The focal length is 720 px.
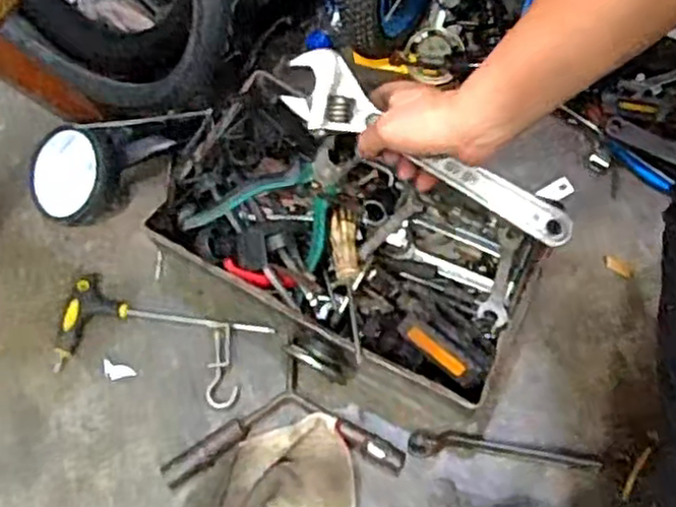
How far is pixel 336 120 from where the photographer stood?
65.2 cm

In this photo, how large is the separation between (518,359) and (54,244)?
0.514 m

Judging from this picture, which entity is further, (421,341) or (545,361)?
(545,361)

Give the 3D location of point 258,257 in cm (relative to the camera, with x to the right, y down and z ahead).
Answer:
(-7.2, 0.0, 71.9)

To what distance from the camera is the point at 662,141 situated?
2.582 feet

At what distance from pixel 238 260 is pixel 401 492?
27.0 centimetres

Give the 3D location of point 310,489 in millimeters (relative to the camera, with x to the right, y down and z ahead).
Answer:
(-20, 216, 725)

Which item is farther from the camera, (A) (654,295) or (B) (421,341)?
(A) (654,295)

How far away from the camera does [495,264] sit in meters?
0.766

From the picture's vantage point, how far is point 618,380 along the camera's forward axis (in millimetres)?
747

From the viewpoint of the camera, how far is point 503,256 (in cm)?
75.9

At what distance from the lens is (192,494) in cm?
72.8

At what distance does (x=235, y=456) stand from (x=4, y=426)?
0.742ft

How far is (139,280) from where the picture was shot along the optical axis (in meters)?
0.815

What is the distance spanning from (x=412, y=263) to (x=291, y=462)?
8.77 inches

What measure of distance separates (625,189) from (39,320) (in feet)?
2.147

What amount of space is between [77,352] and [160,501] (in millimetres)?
167

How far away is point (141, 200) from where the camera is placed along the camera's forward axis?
2.748ft

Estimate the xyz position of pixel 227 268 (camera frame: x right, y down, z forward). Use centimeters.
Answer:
(-9.9, 1.0, 70.2)

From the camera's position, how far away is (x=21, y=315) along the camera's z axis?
80.2cm
